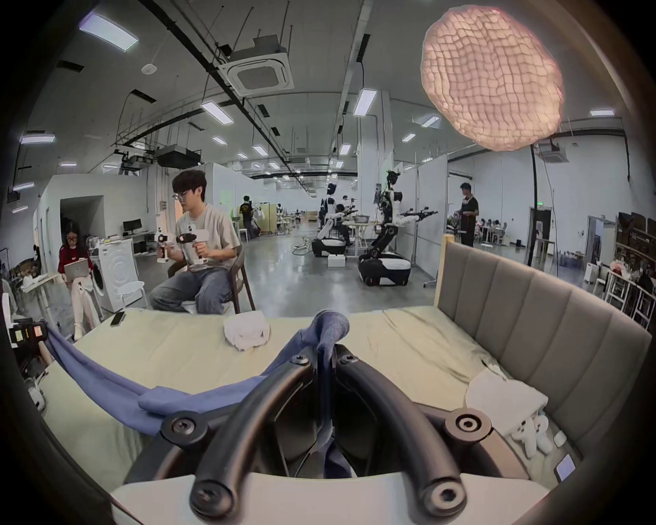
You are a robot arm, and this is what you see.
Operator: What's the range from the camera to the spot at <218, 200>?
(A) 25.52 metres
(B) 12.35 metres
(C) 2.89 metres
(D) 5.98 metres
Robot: (D)
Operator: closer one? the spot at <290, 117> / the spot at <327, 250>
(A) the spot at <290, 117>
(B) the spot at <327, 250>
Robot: (B)
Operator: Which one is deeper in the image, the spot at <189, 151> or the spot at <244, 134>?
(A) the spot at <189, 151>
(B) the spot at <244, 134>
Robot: (B)
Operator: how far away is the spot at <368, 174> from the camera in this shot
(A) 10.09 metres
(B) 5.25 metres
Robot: (B)
